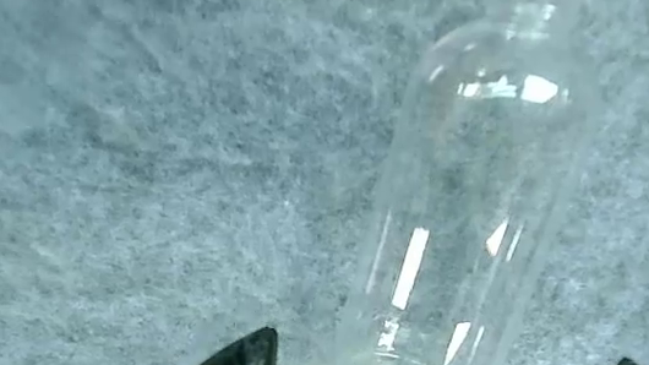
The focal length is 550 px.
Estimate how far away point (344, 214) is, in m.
0.149
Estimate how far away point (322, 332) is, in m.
0.161
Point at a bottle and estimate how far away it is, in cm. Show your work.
Pixel: (475, 185)
Edge pixels: (386, 162), (560, 220)
Apparent size = sqrt((560 - 386)^2 + (220 - 162)^2) = 183 px
Real size: about 5.1 cm
Depth = focal length * real size / apparent size = 550 * 5.1 / 183 = 15.3 cm
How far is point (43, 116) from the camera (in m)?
0.138
